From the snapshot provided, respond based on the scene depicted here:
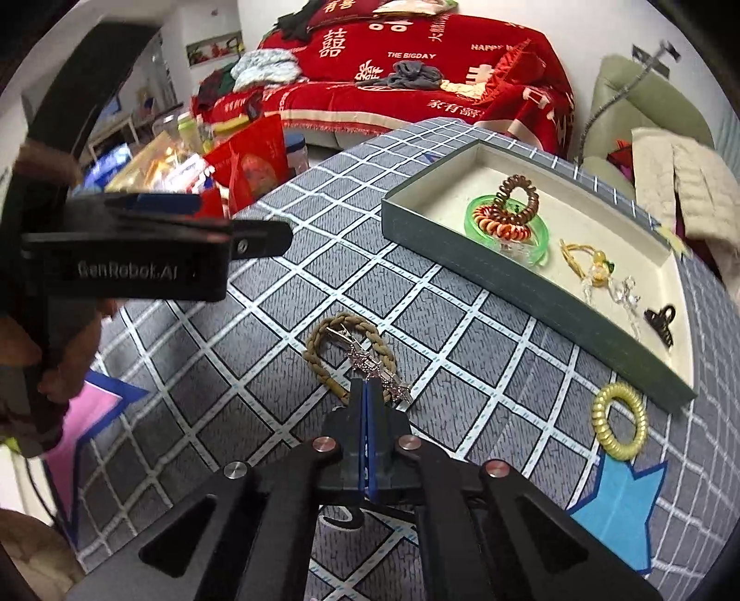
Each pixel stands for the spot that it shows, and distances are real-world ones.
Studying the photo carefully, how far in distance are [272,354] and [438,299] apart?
111 millimetres

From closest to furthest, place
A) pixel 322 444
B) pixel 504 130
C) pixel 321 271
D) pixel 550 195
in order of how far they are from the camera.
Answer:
pixel 322 444 → pixel 321 271 → pixel 550 195 → pixel 504 130

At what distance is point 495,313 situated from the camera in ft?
0.570

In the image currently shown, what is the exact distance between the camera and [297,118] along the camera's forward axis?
122.7 cm

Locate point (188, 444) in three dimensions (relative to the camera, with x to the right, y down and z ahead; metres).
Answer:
(-0.101, 0.075, 0.131)

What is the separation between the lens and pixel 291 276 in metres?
0.201

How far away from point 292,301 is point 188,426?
0.107 m

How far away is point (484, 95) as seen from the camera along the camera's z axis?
798 millimetres

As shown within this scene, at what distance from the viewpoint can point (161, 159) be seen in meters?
0.489

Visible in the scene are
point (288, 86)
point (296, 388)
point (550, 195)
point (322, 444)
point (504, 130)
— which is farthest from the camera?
point (288, 86)

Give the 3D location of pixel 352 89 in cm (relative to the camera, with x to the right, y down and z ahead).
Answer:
(-4.5, -109.1, 105.1)

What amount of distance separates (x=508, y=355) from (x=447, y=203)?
159 millimetres

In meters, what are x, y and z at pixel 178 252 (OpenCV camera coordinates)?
(-0.051, -0.018, 0.066)

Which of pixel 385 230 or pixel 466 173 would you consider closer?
pixel 385 230

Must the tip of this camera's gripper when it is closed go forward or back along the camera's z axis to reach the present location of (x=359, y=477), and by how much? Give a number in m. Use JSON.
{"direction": "back", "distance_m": 0.060}

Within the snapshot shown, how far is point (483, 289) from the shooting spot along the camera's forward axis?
18.8 cm

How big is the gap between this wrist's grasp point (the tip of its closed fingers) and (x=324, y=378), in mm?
33

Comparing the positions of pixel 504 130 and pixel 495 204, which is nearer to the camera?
pixel 495 204

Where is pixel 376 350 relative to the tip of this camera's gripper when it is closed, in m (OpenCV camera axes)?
(0.007, -0.017, 0.032)

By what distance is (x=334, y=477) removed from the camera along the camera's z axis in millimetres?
69

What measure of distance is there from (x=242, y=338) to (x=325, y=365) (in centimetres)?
6.0

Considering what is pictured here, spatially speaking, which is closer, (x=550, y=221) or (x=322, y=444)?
(x=322, y=444)

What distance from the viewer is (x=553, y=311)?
6.07 inches

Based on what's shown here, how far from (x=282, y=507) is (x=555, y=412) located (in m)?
0.153

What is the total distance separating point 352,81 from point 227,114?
3.108 feet

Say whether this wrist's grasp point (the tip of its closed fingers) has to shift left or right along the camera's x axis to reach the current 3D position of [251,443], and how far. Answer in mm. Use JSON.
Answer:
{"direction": "left", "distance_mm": 60}

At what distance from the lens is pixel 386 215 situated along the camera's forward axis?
7.93 inches
